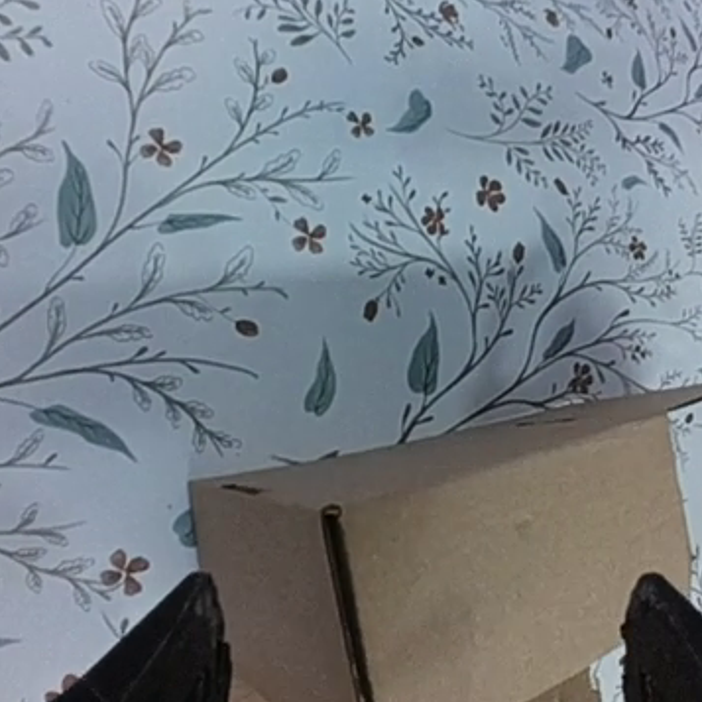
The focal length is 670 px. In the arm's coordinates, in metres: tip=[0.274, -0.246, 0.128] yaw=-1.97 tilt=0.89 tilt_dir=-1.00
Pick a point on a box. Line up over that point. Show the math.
Box: pixel (425, 588)
Spot straight below the gripper: (321, 577)
Offset right in the image ≈ 0.019 m
Offset up in the image ≈ -0.003 m
Image right, in the arm's axes = (cos(yaw), sin(yaw)) = (cos(-1.97), sin(-1.97)) = (-0.389, -0.921)
Image up, in the arm's axes = (-sin(yaw), cos(yaw)) = (0.921, -0.389)
Move = offset right × image right + offset up × image up = 0.019 × (-0.389, -0.921) + (-0.003) × (0.921, -0.389) = (-0.010, -0.016) m
New position = tip + move = (0.274, -0.246) + (-0.010, -0.016) = (0.264, -0.262) m
Distance to move = √((-0.010)² + (-0.016)²) = 0.019 m
Lined up before moving (within 0.02 m)? 0.019 < 0.02, so yes
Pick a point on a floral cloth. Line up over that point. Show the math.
Floral cloth: pixel (242, 136)
Spot straight below the gripper: (321, 577)
Offset right in the image ≈ 0.008 m (measured parallel to the ground, though from here the point appears left of the landing spot)
Offset up in the image ≈ 0.135 m
Image right, in the arm's axes = (cos(yaw), sin(yaw)) = (cos(-1.97), sin(-1.97)) = (-0.389, -0.921)
Image up, in the arm's axes = (-sin(yaw), cos(yaw)) = (0.921, -0.389)
Move = offset right × image right + offset up × image up = 0.008 × (-0.389, -0.921) + 0.135 × (0.921, -0.389) = (0.121, -0.060) m
New position = tip + move = (0.274, -0.246) + (0.121, -0.060) = (0.395, -0.306) m
Distance to move = √(0.121² + (-0.060)²) = 0.135 m
Lined up before moving (within 0.02 m)? 0.135 ≥ 0.02, so no
